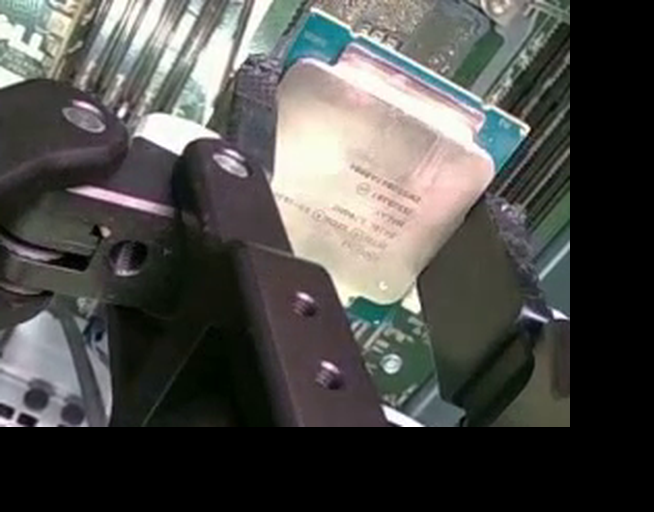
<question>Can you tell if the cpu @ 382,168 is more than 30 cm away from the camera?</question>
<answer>No.</answer>
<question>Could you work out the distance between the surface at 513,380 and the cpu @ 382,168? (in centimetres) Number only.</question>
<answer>4</answer>
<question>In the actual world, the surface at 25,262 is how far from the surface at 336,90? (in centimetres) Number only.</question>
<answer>6</answer>
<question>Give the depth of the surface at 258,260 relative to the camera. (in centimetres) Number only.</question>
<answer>9</answer>
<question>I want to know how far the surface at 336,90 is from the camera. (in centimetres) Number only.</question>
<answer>14</answer>
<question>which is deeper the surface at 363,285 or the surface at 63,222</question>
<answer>surface at 363,285</answer>
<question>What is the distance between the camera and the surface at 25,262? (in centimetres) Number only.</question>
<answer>10</answer>
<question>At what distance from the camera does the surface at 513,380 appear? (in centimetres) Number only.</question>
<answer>12</answer>
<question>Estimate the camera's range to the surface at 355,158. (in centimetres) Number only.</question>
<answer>15</answer>
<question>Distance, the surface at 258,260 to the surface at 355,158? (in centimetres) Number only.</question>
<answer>6</answer>
